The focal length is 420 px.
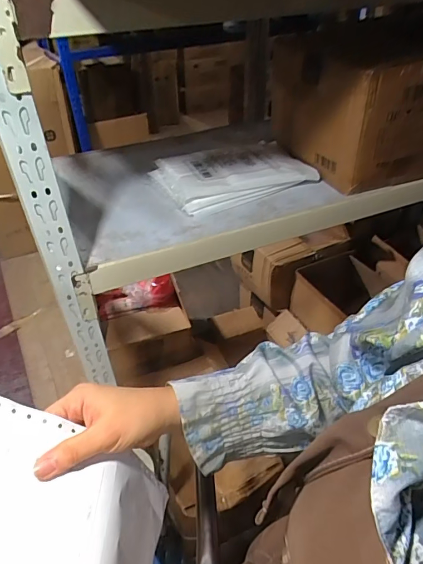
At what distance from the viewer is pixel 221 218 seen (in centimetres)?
78.2

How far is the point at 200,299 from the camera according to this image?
2.167 meters

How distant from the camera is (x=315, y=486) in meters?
0.244

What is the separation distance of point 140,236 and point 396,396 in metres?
0.589

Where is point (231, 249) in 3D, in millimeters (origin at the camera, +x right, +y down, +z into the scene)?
(37, -58, 763)

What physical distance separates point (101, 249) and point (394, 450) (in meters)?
0.621

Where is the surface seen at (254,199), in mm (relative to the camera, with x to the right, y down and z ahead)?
(84, -161, 825)

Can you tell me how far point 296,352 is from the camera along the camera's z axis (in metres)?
0.421

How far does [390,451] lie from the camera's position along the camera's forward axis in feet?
0.586

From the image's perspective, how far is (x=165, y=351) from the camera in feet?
4.712

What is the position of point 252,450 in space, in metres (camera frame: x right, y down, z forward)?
(0.041, 0.170, 0.416)

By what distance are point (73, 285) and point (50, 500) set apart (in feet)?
1.315

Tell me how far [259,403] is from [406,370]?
178 millimetres

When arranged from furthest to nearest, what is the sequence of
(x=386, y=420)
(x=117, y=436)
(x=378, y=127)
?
(x=378, y=127) → (x=117, y=436) → (x=386, y=420)

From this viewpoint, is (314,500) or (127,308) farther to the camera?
(127,308)

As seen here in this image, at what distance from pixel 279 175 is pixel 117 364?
856mm

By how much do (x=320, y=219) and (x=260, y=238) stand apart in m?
0.130

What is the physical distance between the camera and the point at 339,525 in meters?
0.218

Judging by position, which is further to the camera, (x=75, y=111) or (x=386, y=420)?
(x=75, y=111)

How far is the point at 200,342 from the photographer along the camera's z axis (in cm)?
154.7

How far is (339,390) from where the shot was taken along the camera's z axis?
364 mm

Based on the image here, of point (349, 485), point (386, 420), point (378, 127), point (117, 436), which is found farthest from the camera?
point (378, 127)

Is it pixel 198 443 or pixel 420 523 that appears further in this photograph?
pixel 198 443
